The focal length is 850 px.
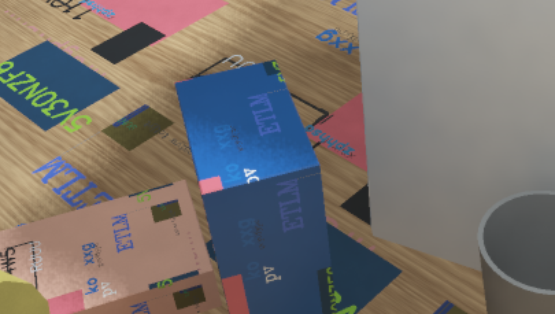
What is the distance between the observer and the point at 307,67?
2.540 ft

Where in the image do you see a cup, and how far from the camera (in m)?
(551, 259), 0.512 m

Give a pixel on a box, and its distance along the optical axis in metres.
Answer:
[263,218], 0.445 metres

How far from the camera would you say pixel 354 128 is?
703 mm

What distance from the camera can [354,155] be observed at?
67.8 centimetres

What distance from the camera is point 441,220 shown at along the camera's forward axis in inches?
22.20

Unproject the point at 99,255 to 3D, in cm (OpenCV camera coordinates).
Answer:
(-11.6, 6.4, 57.8)

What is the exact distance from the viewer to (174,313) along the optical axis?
0.572m

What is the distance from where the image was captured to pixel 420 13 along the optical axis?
466mm

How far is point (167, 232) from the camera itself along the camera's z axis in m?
0.587

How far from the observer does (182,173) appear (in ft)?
2.252
